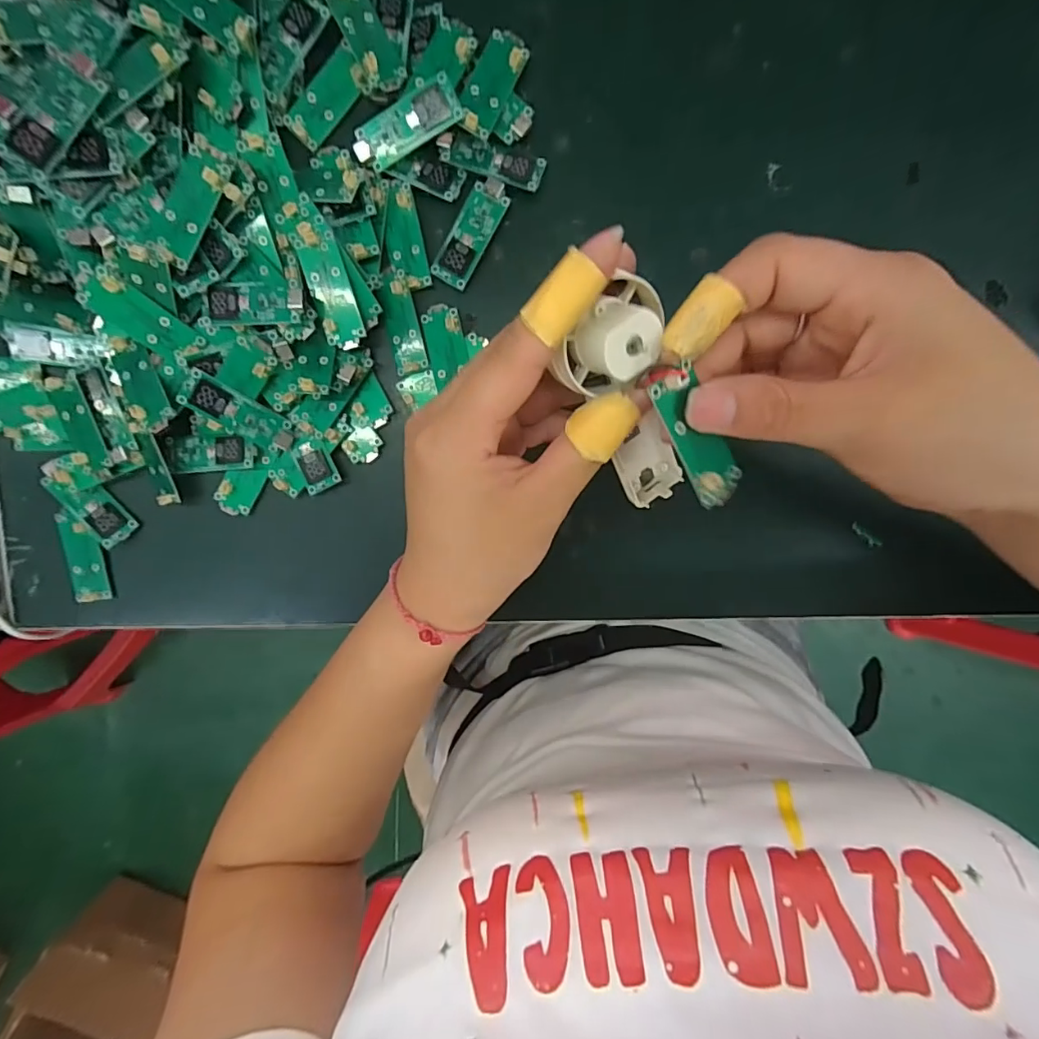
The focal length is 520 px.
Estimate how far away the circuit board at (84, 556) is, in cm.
27.1
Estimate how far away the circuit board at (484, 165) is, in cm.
24.4
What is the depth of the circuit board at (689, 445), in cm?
17.0
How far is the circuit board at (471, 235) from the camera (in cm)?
24.9
